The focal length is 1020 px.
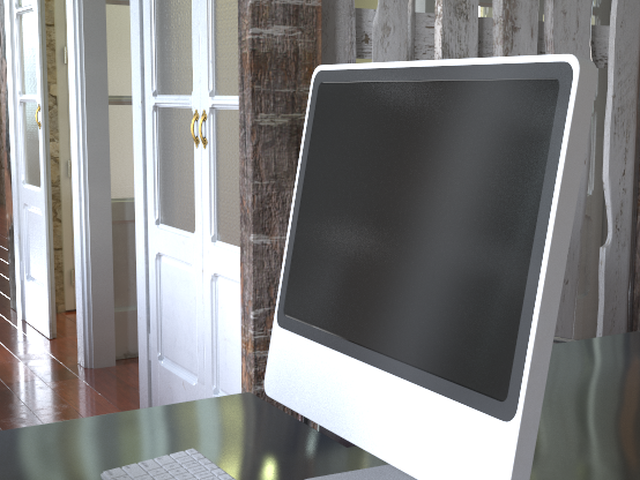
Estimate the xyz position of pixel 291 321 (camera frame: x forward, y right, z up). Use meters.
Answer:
(1.26, -0.03, -0.10)

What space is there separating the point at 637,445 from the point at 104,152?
3495 mm

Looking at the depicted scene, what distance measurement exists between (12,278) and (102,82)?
1814 millimetres

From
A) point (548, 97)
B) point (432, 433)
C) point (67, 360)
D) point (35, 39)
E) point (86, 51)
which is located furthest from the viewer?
point (35, 39)

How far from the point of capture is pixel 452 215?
100 centimetres

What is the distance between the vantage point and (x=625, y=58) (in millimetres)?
2874

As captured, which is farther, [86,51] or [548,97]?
[86,51]

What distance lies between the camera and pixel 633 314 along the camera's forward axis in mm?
3027

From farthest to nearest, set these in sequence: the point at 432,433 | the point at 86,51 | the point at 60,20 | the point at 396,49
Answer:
1. the point at 60,20
2. the point at 86,51
3. the point at 396,49
4. the point at 432,433

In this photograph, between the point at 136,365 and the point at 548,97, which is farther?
the point at 136,365

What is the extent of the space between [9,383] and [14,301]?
60.6 inches

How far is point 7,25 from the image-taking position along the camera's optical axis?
17.7 feet

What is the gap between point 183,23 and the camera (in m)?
3.38

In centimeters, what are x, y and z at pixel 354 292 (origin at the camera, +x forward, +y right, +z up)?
(114, 4, -6)

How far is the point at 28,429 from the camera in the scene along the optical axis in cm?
140

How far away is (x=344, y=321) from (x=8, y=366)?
3.76 metres

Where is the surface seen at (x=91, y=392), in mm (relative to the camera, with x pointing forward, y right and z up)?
(4190, -911, -615)

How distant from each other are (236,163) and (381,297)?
2042 millimetres

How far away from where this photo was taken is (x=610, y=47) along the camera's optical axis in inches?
112

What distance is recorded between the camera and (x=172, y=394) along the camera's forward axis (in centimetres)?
365

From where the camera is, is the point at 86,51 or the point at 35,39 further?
the point at 35,39

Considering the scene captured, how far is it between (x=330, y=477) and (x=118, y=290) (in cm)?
362

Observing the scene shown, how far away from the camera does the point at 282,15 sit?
2299 mm
